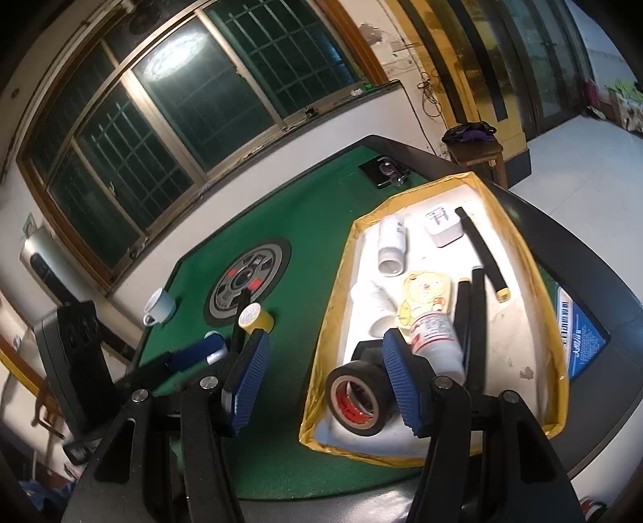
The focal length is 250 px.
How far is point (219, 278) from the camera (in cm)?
54.8
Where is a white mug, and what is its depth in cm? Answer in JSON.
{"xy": [161, 308], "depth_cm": 53.1}
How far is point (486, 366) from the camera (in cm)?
14.4
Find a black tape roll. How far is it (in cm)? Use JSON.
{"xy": [358, 398], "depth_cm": 17.0}
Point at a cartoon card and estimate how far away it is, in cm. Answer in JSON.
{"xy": [426, 298], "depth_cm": 20.8}
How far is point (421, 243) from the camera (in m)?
0.284
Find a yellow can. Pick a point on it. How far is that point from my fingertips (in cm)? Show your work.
Where the fingertips would meet: pixel (324, 340), depth: about 12.9 cm
Yellow can: pixel (255, 318), depth: about 30.9 cm
Ahead = object depth - fingertip depth = 30.9 - 12.9 = 18.0 cm
Right of the fingertips: about -8.8 cm
Down from the fingertips: about 2.3 cm
Total distance = sqrt(ahead^2 + right^2 + down^2) = sqrt(18.0^2 + (-8.8)^2 + 2.3^2) = 20.2 cm
